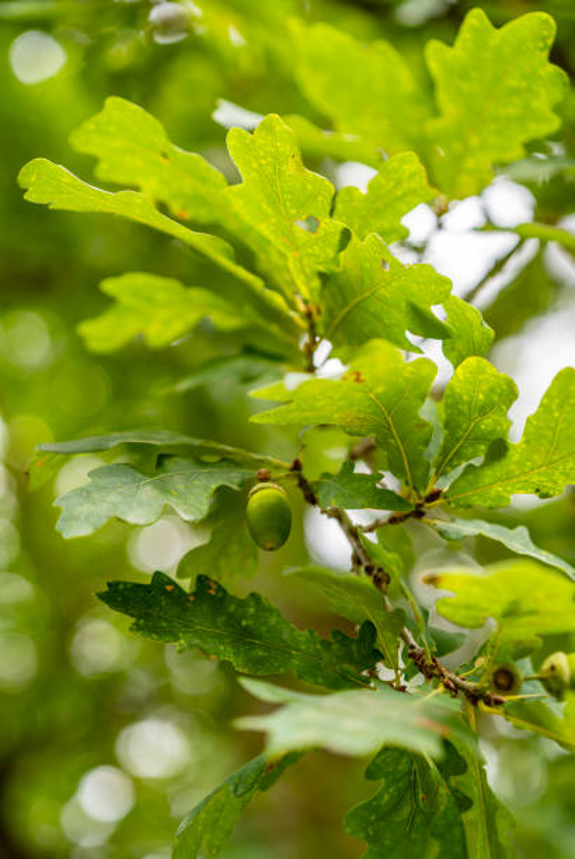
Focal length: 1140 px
I'm curious how long the young leaf at pixel (241, 632) is. Say it as you would aloud. nine centimetres
I'm curious how long the green acorn at pixel (268, 515) is. Say it as you would aloud. two centimetres
is the green acorn at pixel (268, 515) thinner than 3.6 centimetres across
Write 1 for yes and 0 for no. 1
